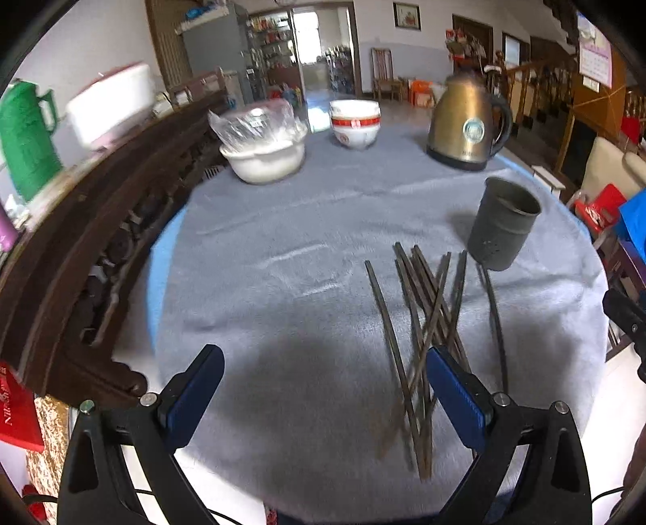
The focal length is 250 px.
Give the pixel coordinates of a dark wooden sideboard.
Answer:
[81, 226]

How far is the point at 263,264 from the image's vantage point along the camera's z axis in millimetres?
323

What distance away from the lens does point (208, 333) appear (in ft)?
0.856

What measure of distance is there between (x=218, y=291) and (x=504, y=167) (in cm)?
67.1

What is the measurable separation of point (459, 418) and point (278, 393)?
179 mm

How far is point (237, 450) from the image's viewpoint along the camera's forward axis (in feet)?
0.571

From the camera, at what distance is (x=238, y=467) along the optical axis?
163 mm

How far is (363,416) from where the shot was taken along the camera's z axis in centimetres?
19.0

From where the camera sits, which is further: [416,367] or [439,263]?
[439,263]

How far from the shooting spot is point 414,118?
2.575 meters

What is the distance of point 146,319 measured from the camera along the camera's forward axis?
0.293 meters

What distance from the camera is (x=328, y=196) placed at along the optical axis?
40.9cm

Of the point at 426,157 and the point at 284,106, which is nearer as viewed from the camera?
the point at 284,106

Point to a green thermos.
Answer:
[24, 137]

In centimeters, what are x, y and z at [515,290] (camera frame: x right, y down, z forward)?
(24.8, 1.7, 24.7)

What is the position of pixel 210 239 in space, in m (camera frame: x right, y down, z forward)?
(-0.182, -0.061, 0.371)

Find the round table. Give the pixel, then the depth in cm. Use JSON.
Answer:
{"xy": [283, 250], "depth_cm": 33.5}

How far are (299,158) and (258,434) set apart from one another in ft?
1.556

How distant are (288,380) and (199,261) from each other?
0.230 meters

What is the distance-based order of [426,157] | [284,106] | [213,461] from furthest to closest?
[426,157]
[284,106]
[213,461]

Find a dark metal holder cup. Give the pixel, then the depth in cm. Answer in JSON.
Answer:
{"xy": [501, 226], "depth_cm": 22.6}
